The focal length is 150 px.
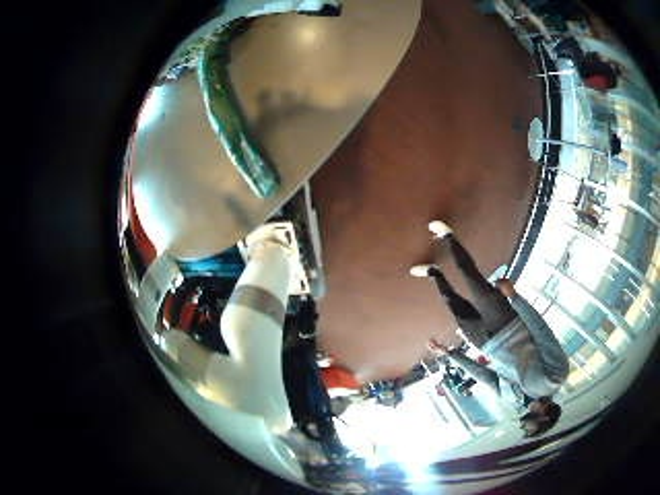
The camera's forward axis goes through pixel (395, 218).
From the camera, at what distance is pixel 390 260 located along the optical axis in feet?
4.337

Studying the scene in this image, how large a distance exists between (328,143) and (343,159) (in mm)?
807

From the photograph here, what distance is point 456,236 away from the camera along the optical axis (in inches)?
59.12

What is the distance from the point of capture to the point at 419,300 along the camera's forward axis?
171.3 centimetres

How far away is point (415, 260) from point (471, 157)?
3.496 feet

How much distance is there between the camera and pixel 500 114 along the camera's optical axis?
115.9 cm

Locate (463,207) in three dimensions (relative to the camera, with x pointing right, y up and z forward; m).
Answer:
(0.627, 0.100, 1.385)

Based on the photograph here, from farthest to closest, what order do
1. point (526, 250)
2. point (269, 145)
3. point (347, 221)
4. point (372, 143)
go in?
point (526, 250), point (347, 221), point (372, 143), point (269, 145)

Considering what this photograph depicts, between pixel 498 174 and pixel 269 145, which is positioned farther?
pixel 498 174

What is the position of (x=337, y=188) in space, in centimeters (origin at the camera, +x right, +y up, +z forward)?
(-38.0, 18.8, 94.9)

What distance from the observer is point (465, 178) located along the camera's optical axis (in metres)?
1.271

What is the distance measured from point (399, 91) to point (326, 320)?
2096 mm

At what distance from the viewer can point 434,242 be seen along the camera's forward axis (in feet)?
4.660

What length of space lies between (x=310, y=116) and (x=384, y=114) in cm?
89.4

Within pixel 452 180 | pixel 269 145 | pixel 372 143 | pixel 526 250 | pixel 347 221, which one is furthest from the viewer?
pixel 526 250

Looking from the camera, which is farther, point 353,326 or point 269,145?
point 353,326

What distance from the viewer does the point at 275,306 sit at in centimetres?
16.7

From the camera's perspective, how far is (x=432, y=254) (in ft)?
4.841

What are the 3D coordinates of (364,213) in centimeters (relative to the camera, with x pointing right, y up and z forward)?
(-22.8, 3.2, 107.8)

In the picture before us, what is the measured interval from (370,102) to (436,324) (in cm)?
286.8

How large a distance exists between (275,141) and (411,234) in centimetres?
119.8

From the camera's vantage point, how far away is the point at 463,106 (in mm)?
1013
